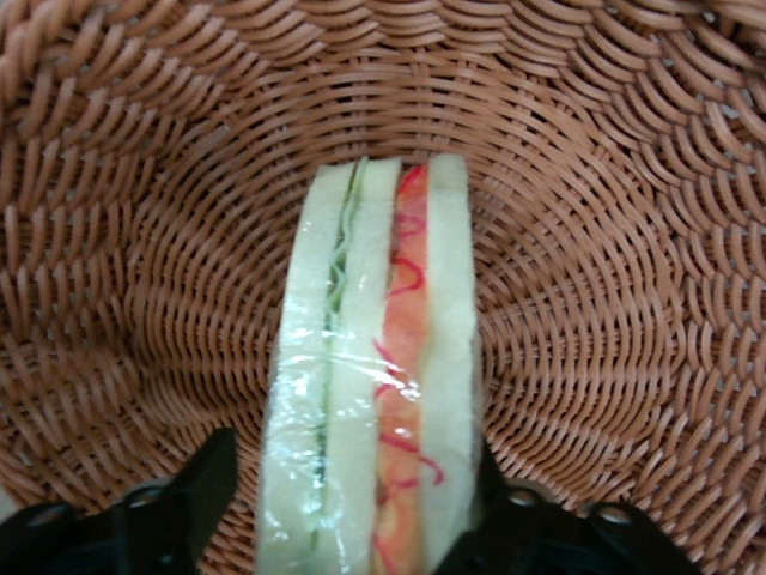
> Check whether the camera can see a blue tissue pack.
No
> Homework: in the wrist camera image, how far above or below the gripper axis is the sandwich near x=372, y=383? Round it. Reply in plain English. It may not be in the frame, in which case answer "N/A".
Relative to where the jaws point in the wrist view, the sandwich near x=372, y=383 is 4 centimetres up.
